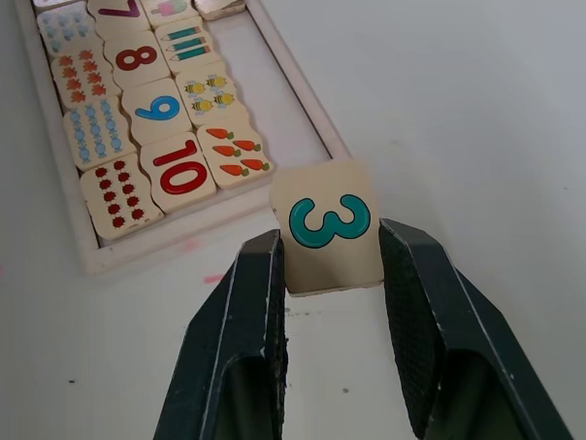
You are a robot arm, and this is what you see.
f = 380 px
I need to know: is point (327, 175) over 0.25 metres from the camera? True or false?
False.
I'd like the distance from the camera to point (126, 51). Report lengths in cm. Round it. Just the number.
20
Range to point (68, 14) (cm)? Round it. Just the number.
21
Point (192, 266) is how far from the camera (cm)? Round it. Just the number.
16
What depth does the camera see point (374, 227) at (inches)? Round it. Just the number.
4
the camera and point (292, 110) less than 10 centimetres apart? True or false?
False.
